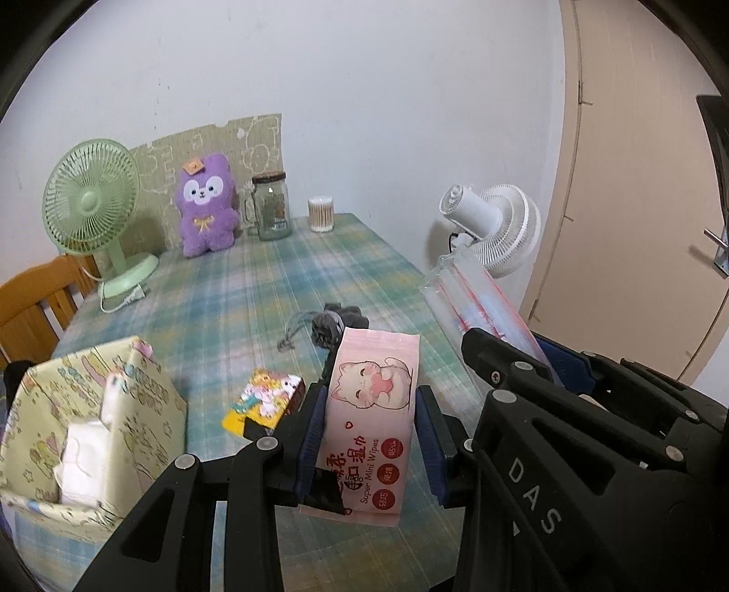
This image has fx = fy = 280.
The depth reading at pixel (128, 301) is 37.1 cm.
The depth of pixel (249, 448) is 7.3 cm.
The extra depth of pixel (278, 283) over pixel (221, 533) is 27.7 cm.
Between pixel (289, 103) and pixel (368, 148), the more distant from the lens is pixel (368, 148).
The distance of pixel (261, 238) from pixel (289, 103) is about 33.4 cm.
